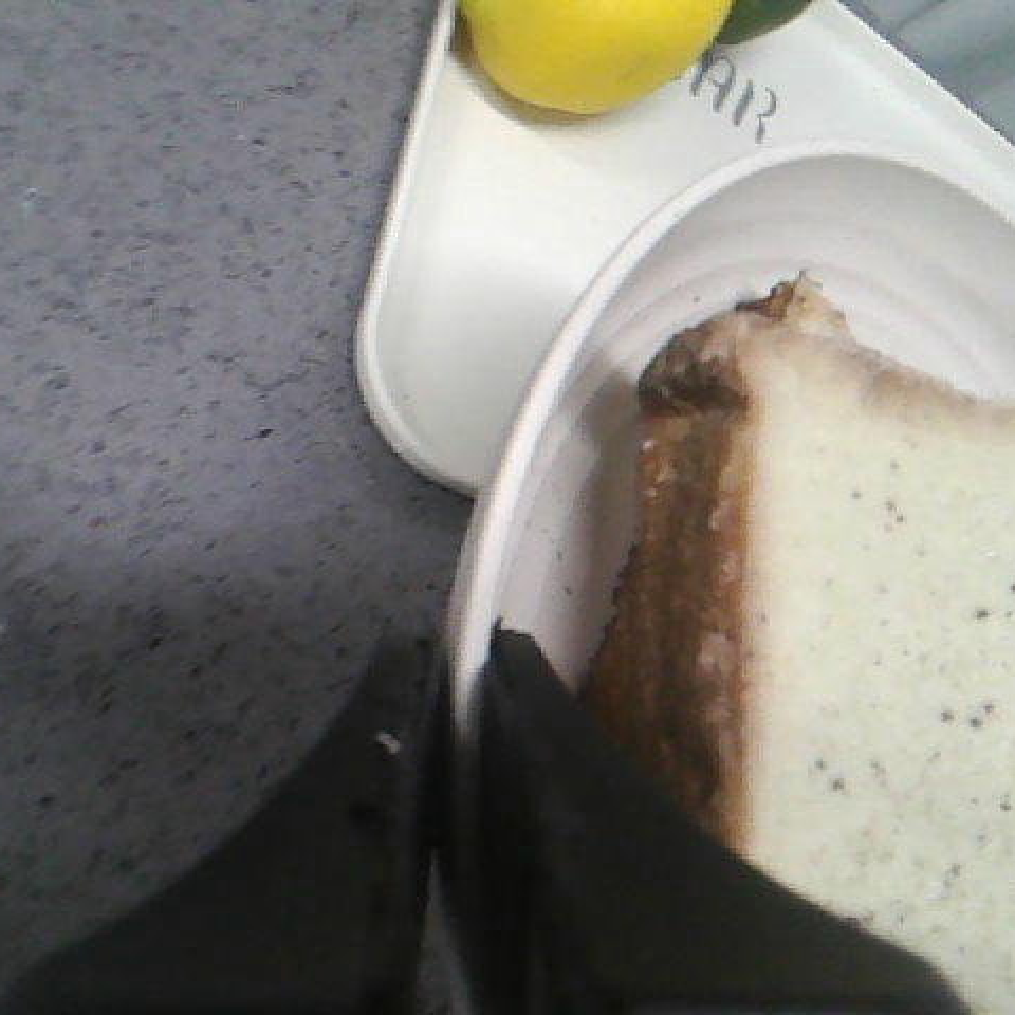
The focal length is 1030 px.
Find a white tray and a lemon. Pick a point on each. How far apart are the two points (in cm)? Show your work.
White tray: pixel (514, 199), depth ≈ 30.6 cm
Lemon: pixel (561, 53), depth ≈ 28.2 cm
Difference across the image ≈ 3.5 cm
Depth difference = 30.6 - 28.2 = 2.4 cm
Distance = sqrt(difference across the image^2 + depth difference^2) = sqrt(3.5^2 + 2.4^2) = 4.2 cm
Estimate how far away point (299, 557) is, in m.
0.232
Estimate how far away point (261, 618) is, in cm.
22.1
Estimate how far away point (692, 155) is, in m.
0.362
